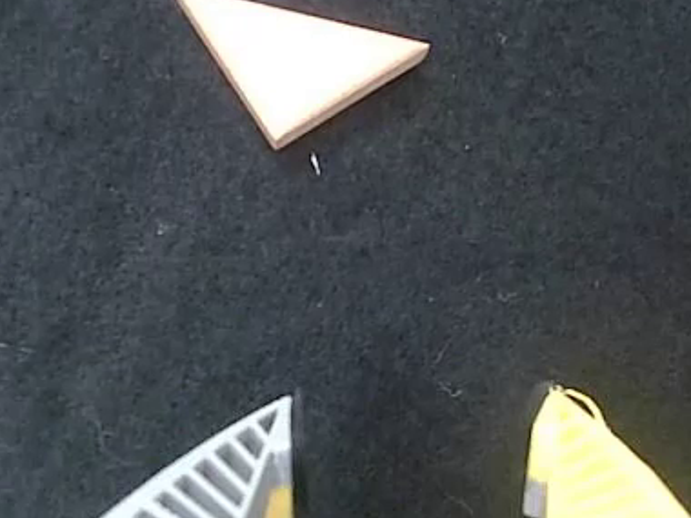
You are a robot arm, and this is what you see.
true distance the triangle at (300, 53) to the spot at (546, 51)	51 mm
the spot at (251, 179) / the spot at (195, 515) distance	75 mm
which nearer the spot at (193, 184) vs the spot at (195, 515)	The spot at (195, 515)
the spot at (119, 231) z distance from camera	159 mm
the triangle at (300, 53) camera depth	157 mm
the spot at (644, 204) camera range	166 mm
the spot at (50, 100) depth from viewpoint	162 mm
